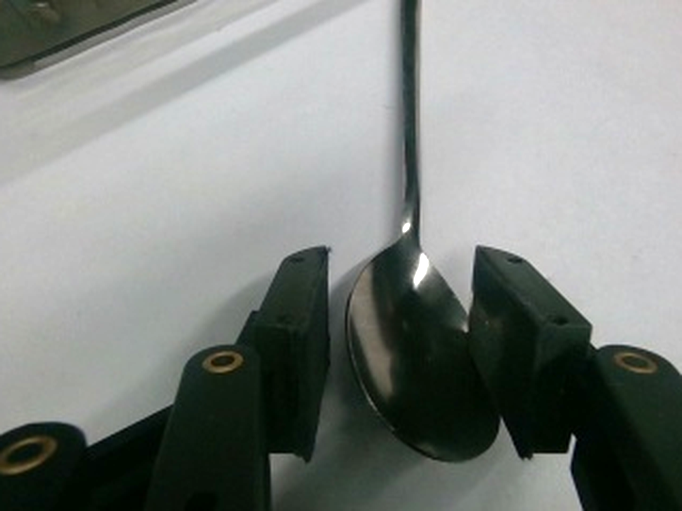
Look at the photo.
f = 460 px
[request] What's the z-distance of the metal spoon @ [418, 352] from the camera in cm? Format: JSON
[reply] {"estimate_cm": 9.3}
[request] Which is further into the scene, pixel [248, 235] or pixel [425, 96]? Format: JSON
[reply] {"estimate": "pixel [425, 96]"}
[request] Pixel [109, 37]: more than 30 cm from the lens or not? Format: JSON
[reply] {"estimate": false}
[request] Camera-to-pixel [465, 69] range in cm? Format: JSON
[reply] {"estimate_cm": 14.9}
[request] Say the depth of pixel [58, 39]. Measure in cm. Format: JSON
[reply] {"estimate_cm": 13.6}
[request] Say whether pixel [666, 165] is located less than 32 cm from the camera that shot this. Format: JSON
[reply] {"estimate": true}
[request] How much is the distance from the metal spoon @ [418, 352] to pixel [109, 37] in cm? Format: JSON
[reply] {"estimate_cm": 13.4}
